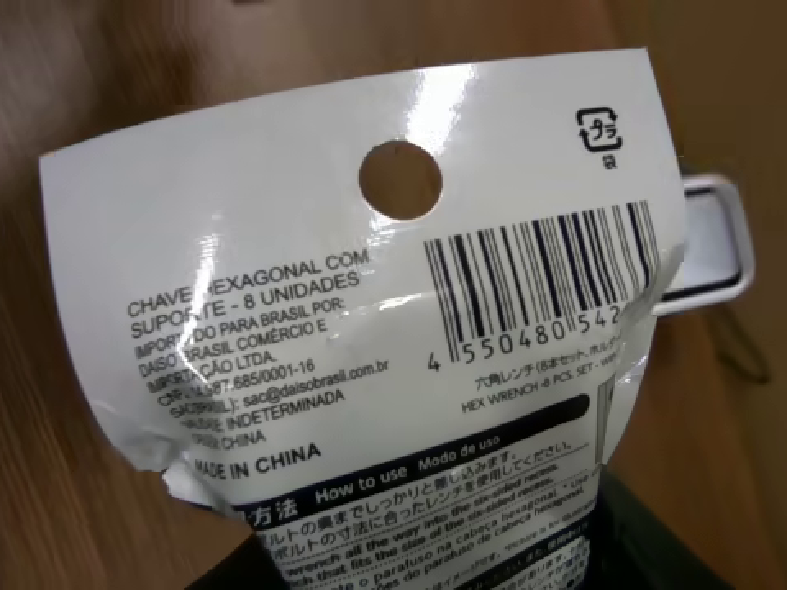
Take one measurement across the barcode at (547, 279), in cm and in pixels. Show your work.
Real size ≈ 1.3 cm
Endpoints: (534, 220), (557, 318)
Size in pixels = √((557 - 534)² + (318 - 220)²) = 101 px
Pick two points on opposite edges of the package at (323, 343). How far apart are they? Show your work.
Real size ≈ 7.2 cm
Endpoints: (76, 368), (649, 312)
Size in pixels = √((649 - 76)² + (368 - 312)²) = 576 px
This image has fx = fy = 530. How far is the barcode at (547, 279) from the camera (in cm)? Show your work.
Depth = focal length × real size / size in pixels = 530 × 1.3 / 101 = 6.8 cm
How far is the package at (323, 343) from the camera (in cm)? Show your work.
Depth = focal length × real size / size in pixels = 530 × 7.2 / 576 = 6.6 cm
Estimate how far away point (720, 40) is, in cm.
42.0
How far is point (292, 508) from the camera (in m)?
0.061
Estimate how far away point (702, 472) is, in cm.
45.5
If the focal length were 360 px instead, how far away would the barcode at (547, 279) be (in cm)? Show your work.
Depth = focal length × real size / size in pixels = 360 × 1.3 / 101 = 4.6 cm
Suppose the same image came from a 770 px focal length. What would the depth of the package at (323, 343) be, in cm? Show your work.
Depth = focal length × real size / size in pixels = 770 × 7.2 / 576 = 9.6 cm
